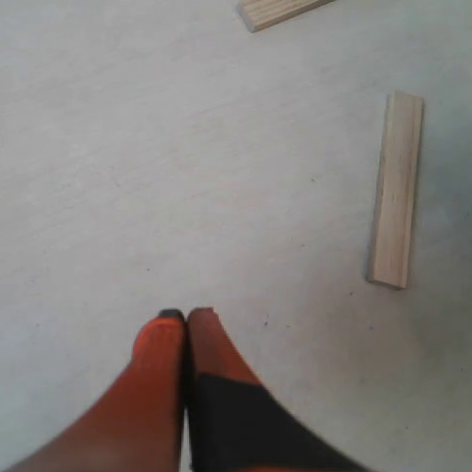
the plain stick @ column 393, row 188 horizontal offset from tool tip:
right 10.4 cm
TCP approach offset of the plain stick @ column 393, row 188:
13.3 cm
